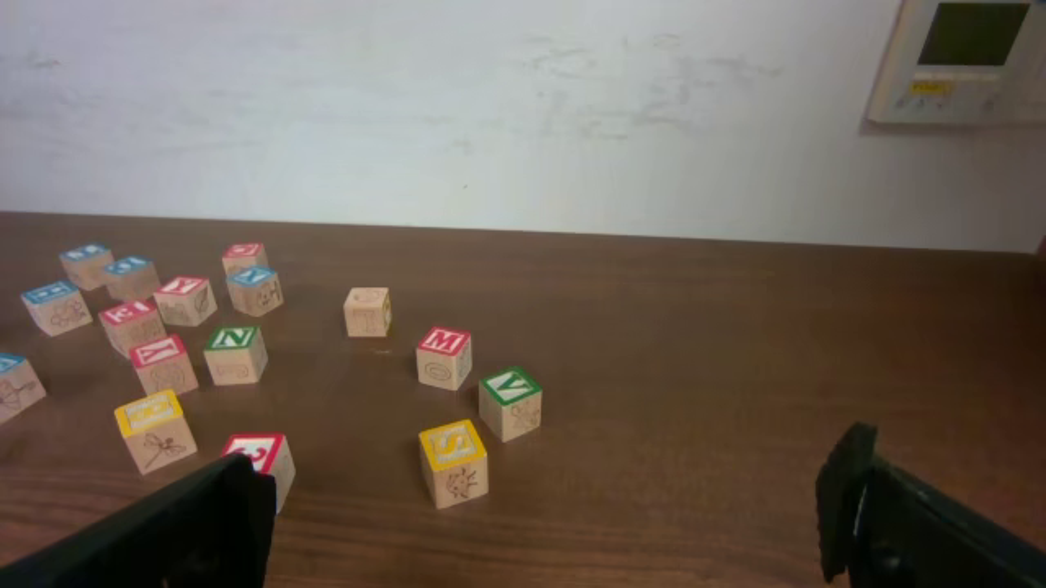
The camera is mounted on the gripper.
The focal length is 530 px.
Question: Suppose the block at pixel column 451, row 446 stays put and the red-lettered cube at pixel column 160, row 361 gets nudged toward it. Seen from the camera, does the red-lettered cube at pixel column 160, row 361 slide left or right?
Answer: Right

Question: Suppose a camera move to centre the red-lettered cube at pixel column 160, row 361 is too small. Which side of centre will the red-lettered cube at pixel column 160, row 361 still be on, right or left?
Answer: Left

